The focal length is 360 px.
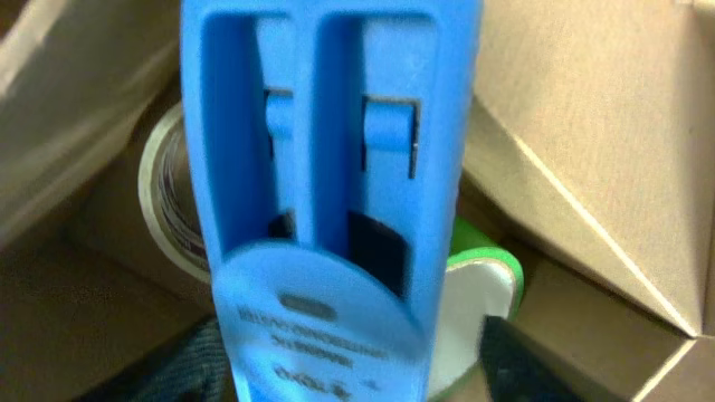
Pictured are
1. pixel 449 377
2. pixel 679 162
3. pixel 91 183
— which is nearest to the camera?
pixel 679 162

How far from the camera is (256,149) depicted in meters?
0.073

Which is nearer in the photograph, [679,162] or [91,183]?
[679,162]

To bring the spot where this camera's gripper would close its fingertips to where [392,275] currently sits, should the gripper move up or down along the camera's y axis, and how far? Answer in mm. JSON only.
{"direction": "up", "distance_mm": 20}

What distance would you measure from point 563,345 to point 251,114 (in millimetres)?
156

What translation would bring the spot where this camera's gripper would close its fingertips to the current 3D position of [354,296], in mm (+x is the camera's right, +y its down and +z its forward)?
(0, -17, -28)

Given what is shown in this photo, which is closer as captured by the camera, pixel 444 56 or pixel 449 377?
pixel 444 56

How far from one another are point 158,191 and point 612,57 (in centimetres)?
17.0

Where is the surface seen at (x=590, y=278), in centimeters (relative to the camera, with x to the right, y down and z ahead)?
(10.2, 3.4, 15.5)

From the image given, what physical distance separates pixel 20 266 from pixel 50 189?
45mm

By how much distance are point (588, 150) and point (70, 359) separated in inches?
6.79

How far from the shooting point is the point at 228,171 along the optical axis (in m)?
0.070

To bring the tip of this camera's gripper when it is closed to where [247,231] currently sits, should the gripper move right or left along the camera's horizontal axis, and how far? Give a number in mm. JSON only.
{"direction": "left", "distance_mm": 22}

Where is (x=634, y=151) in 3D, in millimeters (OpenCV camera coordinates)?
(88, -15, 113)

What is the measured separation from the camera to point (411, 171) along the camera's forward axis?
6.3cm

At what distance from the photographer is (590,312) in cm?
15.0

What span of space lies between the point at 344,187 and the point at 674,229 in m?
0.120

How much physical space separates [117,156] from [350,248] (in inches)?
5.25

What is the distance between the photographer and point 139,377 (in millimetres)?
61

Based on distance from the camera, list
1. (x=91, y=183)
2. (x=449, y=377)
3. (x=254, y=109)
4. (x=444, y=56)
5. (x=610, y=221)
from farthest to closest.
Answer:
1. (x=449, y=377)
2. (x=91, y=183)
3. (x=610, y=221)
4. (x=254, y=109)
5. (x=444, y=56)

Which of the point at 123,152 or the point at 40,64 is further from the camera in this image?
the point at 123,152

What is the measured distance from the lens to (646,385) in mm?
124

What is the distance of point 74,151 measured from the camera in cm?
10.5

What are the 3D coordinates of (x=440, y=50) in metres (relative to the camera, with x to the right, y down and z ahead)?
(0.012, -0.021, 0.050)

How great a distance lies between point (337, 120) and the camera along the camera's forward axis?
62 mm

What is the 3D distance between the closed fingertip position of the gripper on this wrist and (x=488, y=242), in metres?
0.068

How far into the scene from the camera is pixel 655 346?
12.8 centimetres
